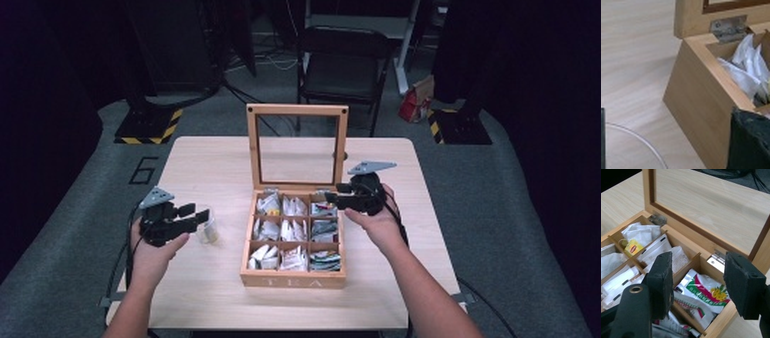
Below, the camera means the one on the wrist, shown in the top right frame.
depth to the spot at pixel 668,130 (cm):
28.1
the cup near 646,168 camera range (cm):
15.6
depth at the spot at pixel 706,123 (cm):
25.1
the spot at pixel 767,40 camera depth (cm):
28.9
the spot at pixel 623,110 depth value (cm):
28.4
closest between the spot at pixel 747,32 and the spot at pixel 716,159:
spot at pixel 716,159
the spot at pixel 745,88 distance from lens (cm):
23.9
